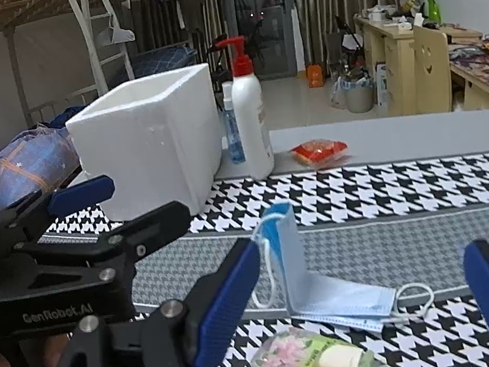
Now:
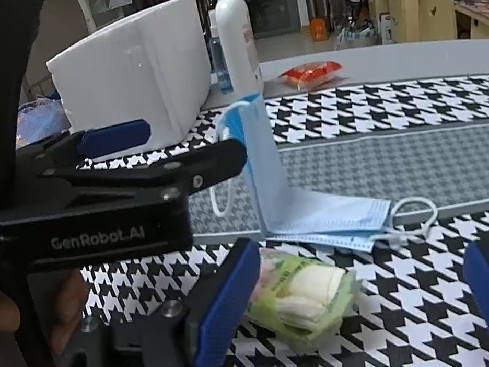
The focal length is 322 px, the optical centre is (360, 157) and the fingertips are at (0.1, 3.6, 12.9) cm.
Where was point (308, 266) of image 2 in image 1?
[333, 345]
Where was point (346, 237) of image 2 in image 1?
[360, 319]
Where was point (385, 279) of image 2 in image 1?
[391, 352]
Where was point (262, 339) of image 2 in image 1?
out of view
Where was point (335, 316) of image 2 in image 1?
out of view
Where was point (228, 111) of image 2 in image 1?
[265, 221]
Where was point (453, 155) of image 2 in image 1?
[447, 241]
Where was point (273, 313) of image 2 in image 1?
out of view
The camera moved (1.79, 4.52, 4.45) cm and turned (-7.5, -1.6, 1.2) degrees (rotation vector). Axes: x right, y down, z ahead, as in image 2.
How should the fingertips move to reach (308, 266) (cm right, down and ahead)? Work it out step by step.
Match in image 1: (333, 345)
Lens distortion: large, but it has little effect on this depth
With the camera's turn undone = (333, 345) rotated by (7.5, 1.6, -1.2) degrees = (347, 292)
Shift in x = 347 − 308 = 39 px
Pixels from centre = 347 − 360 = -13 px
Depth = (focal length × move right − pixels from centre × move ahead) / shift = (322 × 1.79 − (-13) × 4.45) / 39 = (576.38 − (-57.85)) / 39 = 634.23 / 39 = 16.3 cm
Right of the camera ≈ -2.8 cm
Down from the camera ≈ 5.8 cm
From the fingertips = (right, down, depth) − fingertips = (-2.8, 5.8, 16.3) − (0.1, 3.6, 12.9) = (-2.9, 2.2, 3.4) cm
Would the fingertips close on that exact spot? no
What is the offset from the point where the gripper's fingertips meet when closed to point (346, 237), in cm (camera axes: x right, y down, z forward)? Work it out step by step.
Match in image 1: (360, 319)
Lens distortion: too large to triangulate
Depth ≈ 19.9 cm
Right of the camera = (x − centre x) × depth / focal length = (346 − 360) × 19.9 / 322 = -0.9 cm
Down from the camera = (y − centre y) × depth / focal length = (237 − 157) × 19.9 / 322 = 4.9 cm
From the fingertips = (right, down, depth) − fingertips = (-0.9, 4.9, 19.9) − (0.1, 3.6, 12.9) = (-1.0, 1.3, 7.0) cm
Would the fingertips close on that exact spot? no
